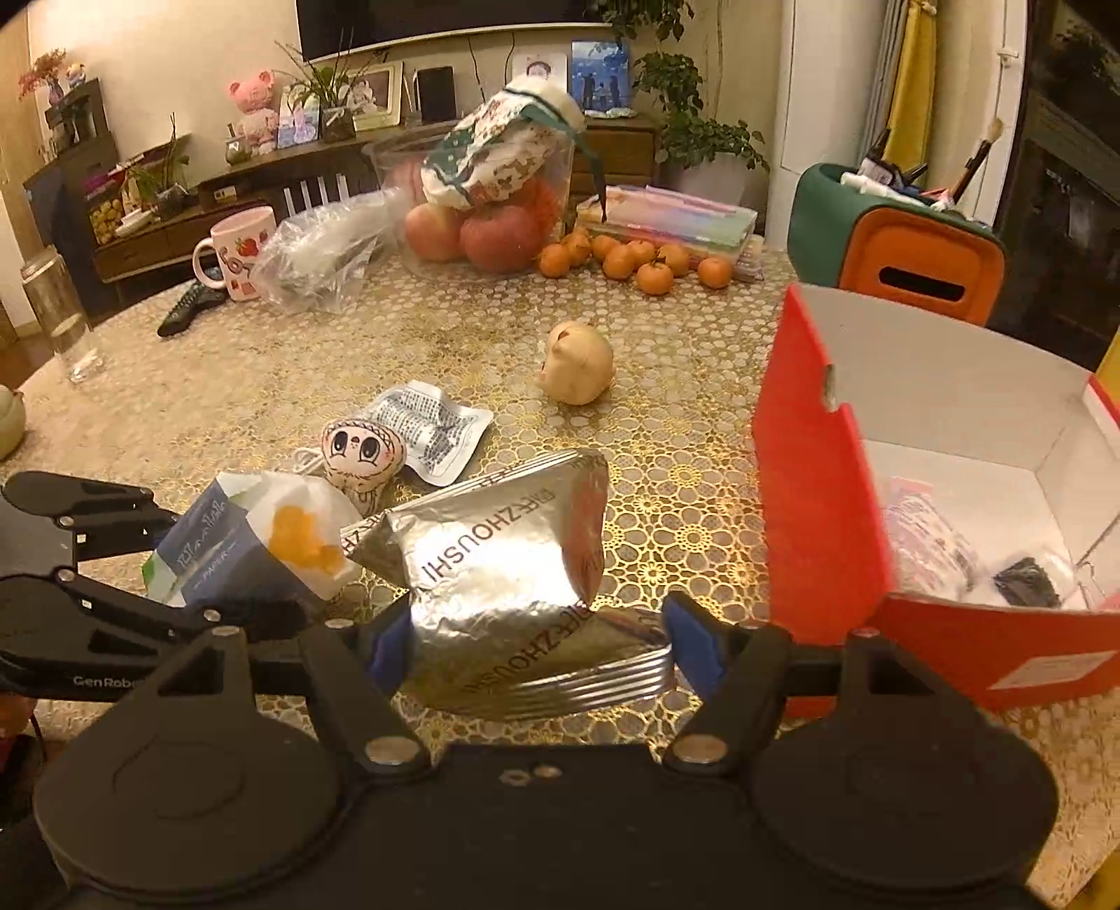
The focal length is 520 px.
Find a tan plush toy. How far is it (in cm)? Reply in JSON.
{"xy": [577, 371], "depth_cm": 32.5}
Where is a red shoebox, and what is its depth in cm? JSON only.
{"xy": [873, 390], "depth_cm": 29.5}
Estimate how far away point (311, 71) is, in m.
1.37
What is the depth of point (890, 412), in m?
0.30
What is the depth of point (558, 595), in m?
0.12
